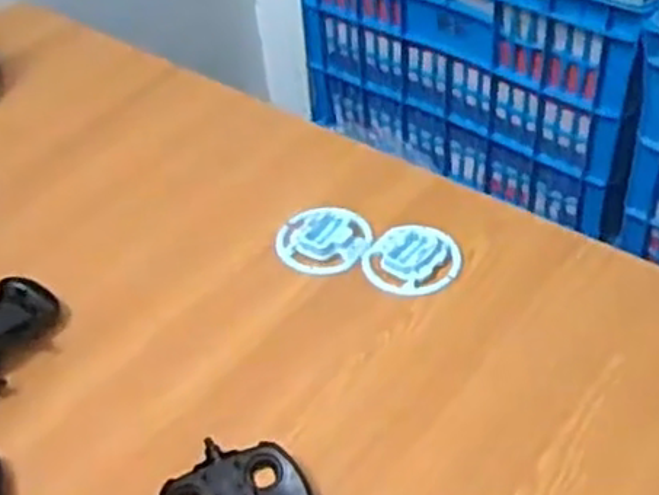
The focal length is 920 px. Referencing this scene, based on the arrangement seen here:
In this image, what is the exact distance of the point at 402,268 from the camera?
3.302ft

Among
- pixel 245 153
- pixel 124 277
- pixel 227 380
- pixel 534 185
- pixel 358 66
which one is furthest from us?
pixel 358 66

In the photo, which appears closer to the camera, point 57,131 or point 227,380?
point 227,380

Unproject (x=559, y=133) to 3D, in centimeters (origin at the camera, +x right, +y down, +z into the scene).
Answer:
(35.7, -17.7, 142.2)

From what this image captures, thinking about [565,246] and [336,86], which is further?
[336,86]

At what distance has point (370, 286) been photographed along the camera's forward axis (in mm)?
1008

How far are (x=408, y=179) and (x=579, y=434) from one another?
41.9 centimetres

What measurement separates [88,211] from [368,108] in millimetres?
710

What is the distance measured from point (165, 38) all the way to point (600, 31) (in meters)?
1.25

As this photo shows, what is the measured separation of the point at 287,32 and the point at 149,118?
101.6 centimetres

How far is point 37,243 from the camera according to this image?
3.696 ft

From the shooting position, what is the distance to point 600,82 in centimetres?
130.0

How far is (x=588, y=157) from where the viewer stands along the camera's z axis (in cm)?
140.2

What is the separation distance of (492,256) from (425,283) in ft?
0.26

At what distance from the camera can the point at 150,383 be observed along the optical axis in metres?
0.94

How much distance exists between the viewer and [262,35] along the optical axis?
7.456 ft

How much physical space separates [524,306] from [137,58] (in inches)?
33.32

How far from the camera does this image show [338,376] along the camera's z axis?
92.1cm

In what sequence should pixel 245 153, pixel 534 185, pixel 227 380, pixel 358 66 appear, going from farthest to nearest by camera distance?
1. pixel 358 66
2. pixel 534 185
3. pixel 245 153
4. pixel 227 380

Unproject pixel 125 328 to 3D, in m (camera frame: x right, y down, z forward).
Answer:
(-0.223, 0.089, 1.005)

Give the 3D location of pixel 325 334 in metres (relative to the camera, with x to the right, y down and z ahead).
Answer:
(-0.005, 0.092, 0.968)

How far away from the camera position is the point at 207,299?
1039 millimetres
